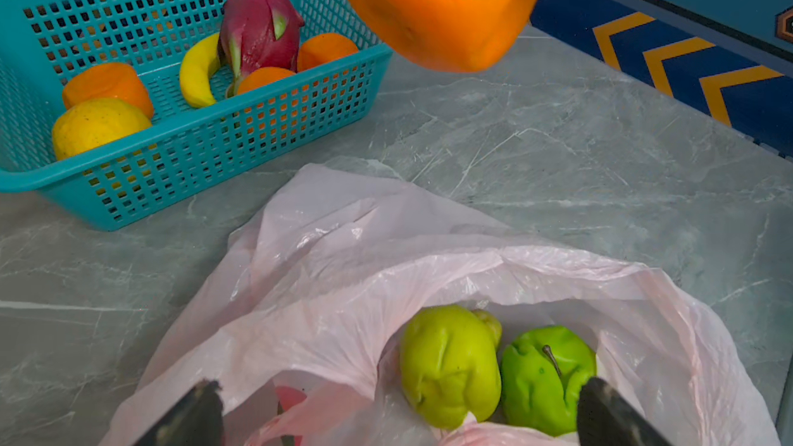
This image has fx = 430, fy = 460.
Say whether the pear at (450, 366) is less than 300 mm from the pincer tips. (Y/N)
Answer: Y
Give me the depth of the round green fruit at (545, 381). Answer in millimeters. Roughly is fine.
Answer: 251 mm
Is the round green fruit at (545, 381) sitting left or right of the fingertips?
Answer: right
